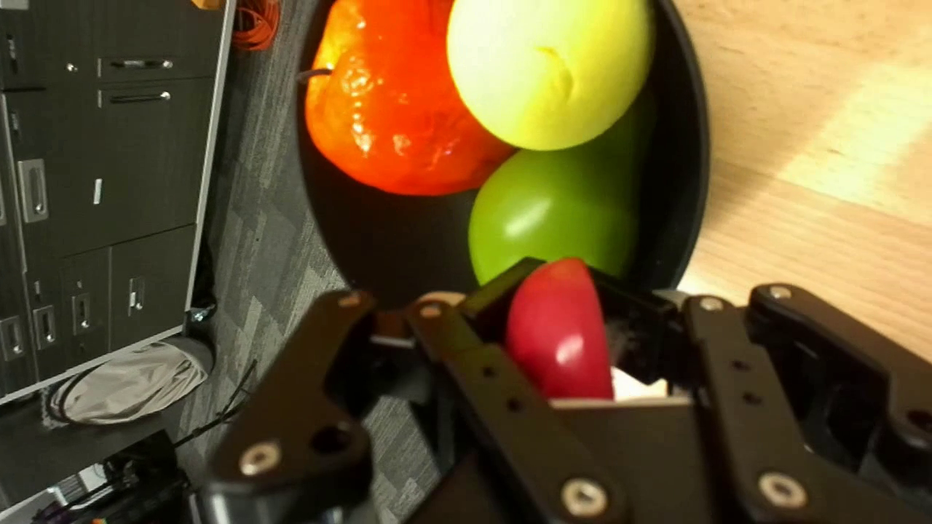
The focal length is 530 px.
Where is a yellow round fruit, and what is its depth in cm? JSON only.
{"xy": [548, 57], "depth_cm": 13.3}
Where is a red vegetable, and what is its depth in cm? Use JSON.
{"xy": [555, 332], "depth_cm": 11.7}
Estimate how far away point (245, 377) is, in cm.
243.1
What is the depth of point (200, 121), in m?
1.691
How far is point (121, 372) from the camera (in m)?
2.209
